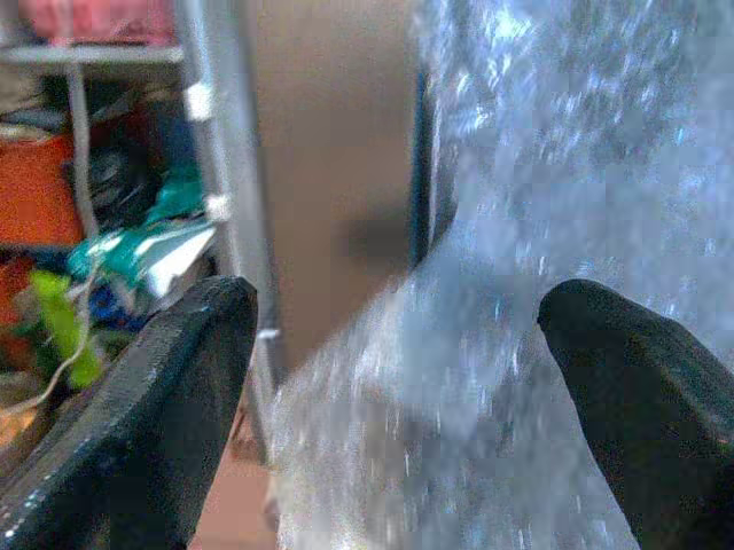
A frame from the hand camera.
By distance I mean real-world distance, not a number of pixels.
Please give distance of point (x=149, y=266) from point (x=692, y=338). about 34.3 in
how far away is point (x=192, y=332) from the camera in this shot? about 2.8 in
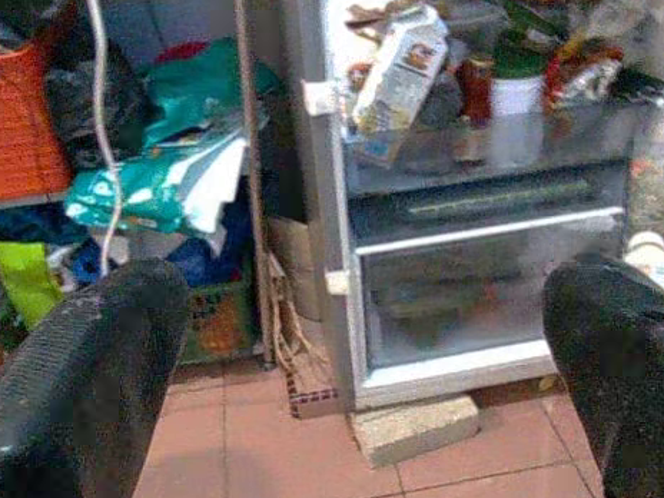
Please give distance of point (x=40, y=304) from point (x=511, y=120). about 30.7 in
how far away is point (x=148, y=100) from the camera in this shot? about 34.6 in
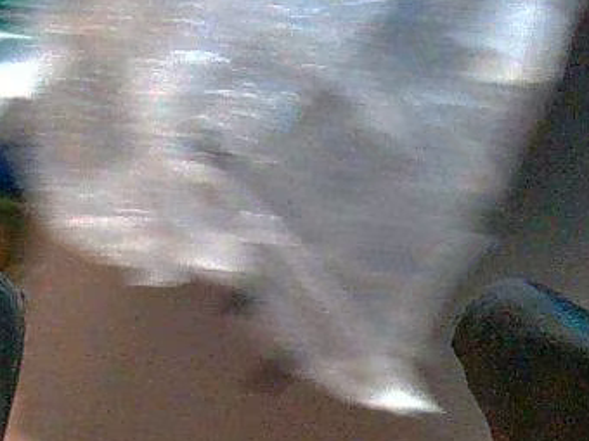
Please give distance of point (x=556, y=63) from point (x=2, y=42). about 24.1 in
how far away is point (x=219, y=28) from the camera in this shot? about 17.2 in
